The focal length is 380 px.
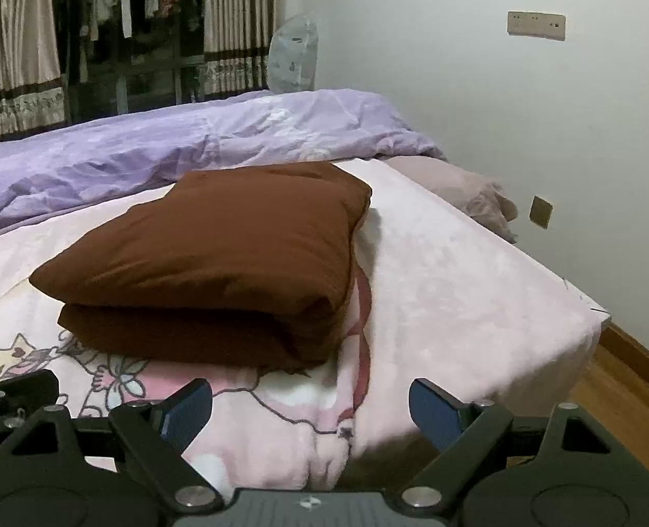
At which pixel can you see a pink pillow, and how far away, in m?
[468, 191], 0.752 m

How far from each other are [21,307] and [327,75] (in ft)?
7.809

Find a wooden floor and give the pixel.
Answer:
(643, 413)

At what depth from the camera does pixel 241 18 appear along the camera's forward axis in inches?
91.35

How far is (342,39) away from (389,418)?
232.9cm

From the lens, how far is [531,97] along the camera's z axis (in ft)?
3.553

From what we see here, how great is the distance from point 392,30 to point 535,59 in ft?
2.823

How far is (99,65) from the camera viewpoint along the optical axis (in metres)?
2.635

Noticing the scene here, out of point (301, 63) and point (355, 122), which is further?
point (301, 63)

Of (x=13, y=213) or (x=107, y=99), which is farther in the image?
(x=107, y=99)

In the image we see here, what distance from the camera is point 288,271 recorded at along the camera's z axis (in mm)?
276

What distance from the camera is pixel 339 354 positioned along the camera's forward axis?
307 millimetres

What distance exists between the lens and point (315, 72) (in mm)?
2495

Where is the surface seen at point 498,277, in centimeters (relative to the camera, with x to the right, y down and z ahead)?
(20.7, 1.4, 42.9)

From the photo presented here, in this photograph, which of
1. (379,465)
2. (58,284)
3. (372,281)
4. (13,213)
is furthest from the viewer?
(13,213)

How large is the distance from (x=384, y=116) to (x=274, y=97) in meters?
0.322

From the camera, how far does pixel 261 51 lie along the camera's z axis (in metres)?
2.498

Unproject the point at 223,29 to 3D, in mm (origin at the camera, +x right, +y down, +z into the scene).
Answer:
(-683, -1667, 2306)

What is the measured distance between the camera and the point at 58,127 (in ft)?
6.556
